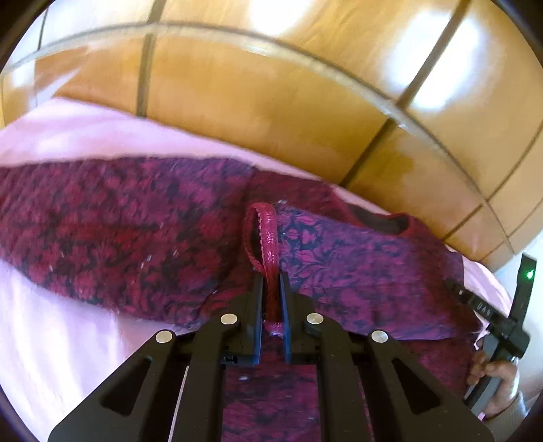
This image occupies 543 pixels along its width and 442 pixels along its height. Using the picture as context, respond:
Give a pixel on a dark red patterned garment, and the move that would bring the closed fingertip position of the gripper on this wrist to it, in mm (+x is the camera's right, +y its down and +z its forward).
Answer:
[136,238], offset (-92, -28, -8)

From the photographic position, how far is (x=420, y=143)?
0.830ft

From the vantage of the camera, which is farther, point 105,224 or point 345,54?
point 345,54

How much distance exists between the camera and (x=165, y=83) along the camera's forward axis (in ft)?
0.715

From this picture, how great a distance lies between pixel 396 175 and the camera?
1.006ft

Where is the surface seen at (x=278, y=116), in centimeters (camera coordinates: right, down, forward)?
(1.1, -15.2, 25.9)

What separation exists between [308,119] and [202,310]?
262mm

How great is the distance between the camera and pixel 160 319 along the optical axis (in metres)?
0.100

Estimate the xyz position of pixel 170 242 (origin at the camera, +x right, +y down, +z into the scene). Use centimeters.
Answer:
(-6.8, 1.0, 13.1)

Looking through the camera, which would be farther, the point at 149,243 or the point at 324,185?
the point at 324,185

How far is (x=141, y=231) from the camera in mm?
127

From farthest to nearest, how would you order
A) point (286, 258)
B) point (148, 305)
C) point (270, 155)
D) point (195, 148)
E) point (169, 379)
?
point (270, 155) → point (195, 148) → point (286, 258) → point (148, 305) → point (169, 379)

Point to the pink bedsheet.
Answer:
[51, 340]

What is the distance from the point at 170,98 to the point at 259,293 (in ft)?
0.969

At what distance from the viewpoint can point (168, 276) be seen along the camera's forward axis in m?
0.117

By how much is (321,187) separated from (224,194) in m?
0.119

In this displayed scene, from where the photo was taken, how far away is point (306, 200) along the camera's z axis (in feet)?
0.688

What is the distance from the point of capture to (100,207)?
4.79 inches

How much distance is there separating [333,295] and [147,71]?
360 mm
